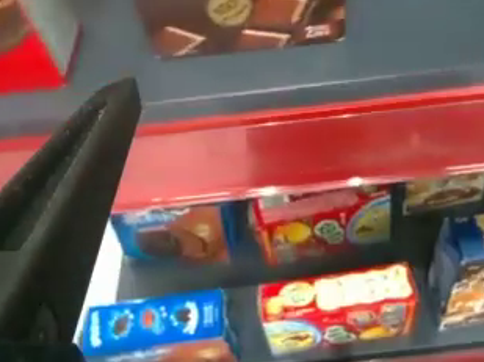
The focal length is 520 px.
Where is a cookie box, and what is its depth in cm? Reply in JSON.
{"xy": [343, 309], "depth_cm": 41.0}
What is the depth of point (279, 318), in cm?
41.0
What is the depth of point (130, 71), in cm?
20.6
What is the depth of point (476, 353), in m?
0.449
